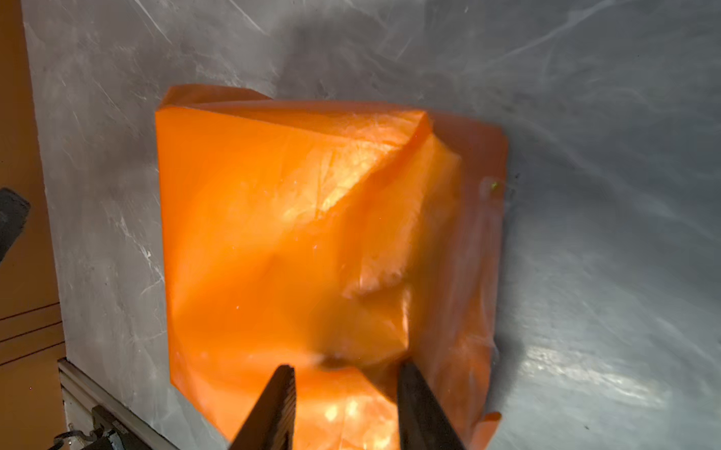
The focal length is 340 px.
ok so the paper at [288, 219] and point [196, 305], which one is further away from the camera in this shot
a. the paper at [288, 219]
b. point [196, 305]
b. point [196, 305]
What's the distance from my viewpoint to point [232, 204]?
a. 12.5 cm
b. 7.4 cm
a. 12.5 cm
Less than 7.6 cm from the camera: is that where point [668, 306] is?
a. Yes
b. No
b. No
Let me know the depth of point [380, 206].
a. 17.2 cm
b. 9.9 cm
b. 9.9 cm
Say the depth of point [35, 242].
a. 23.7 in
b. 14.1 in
a. 23.7 in
